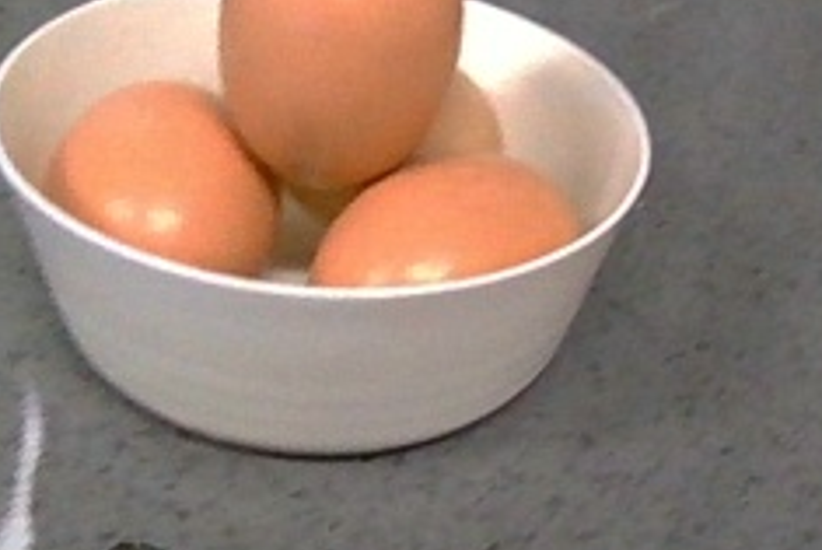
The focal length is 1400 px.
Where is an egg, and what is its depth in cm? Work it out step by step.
Position in the image: (155, 169)
Edge pixels: (77, 123), (275, 222)
Span in pixels = sqrt((275 - 77)**2 + (222 - 123)**2) = 221 px
Physical span ~ 3.9 cm
Distance from the camera = focal length * physical span / span in pixels = 1400 * 3.9 / 221 = 24.7 cm
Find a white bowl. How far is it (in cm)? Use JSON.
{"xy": [285, 366], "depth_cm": 22.3}
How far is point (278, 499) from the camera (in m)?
0.24
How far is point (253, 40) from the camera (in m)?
0.24
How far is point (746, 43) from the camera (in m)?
0.43
